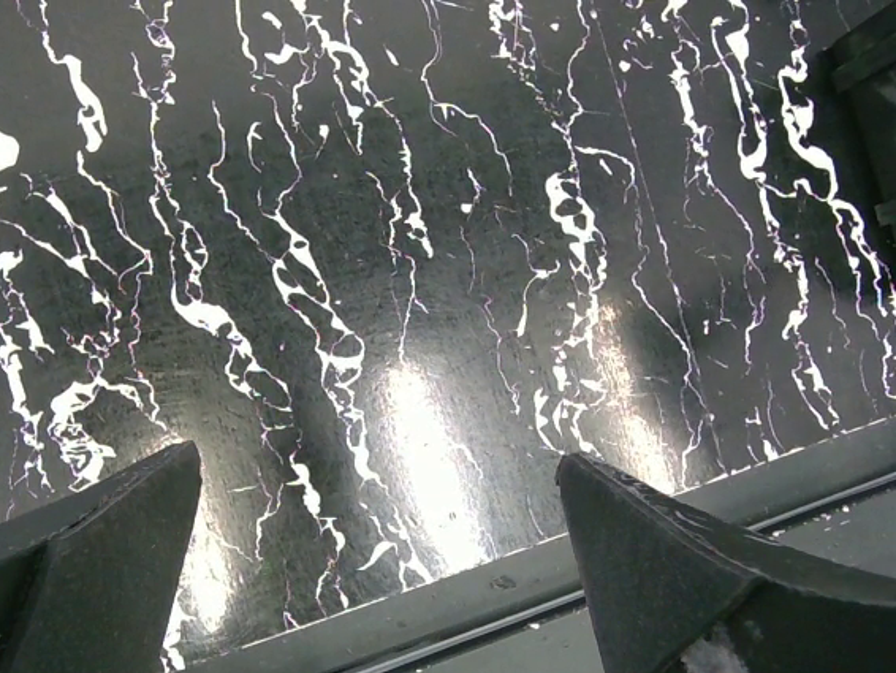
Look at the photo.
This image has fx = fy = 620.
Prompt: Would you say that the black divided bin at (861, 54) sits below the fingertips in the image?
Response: no

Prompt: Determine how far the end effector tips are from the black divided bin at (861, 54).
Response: 426 millimeters

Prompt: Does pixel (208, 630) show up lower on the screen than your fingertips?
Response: yes

